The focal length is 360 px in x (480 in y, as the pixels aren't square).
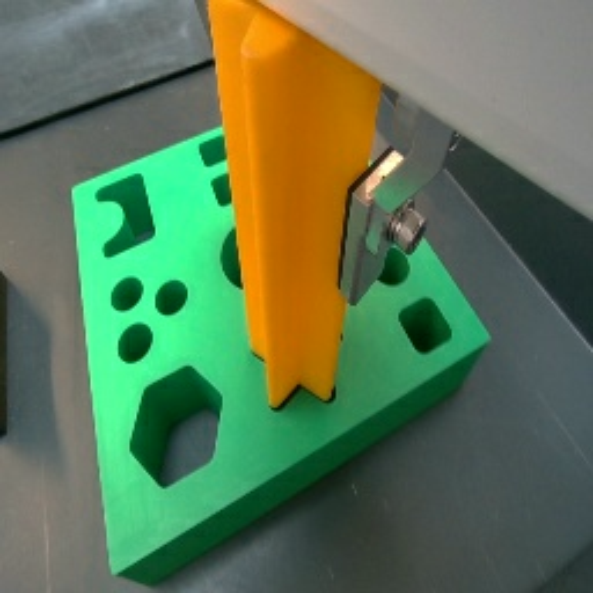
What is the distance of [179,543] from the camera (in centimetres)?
18.5

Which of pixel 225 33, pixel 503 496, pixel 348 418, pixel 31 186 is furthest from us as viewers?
pixel 31 186

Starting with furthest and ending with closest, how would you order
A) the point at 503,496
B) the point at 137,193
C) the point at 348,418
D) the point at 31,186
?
1. the point at 31,186
2. the point at 137,193
3. the point at 503,496
4. the point at 348,418

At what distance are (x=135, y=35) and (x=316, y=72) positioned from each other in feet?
1.406

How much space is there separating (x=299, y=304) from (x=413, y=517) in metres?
0.137

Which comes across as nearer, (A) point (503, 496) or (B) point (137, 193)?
(A) point (503, 496)

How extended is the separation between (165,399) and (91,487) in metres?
0.070

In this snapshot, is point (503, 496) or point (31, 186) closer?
point (503, 496)

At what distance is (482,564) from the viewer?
0.210 meters

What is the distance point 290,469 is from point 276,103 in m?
0.144

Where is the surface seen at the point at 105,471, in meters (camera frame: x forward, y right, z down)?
(0.193, -0.099, 0.071)

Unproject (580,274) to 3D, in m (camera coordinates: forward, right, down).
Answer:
(0.266, 0.216, -0.012)

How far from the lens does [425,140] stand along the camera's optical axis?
10.2 cm

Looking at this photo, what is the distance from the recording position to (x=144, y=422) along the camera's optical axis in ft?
0.707

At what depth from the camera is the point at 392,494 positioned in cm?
22.9

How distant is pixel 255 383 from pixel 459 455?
0.462 ft

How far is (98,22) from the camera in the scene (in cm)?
42.0

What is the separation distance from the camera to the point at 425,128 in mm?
100

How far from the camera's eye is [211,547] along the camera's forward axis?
217 millimetres

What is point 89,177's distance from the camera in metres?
0.375

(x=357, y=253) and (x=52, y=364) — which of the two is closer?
(x=357, y=253)

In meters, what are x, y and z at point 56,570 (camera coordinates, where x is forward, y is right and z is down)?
(0.217, -0.141, 0.125)

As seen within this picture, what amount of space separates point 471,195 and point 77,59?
44.8cm
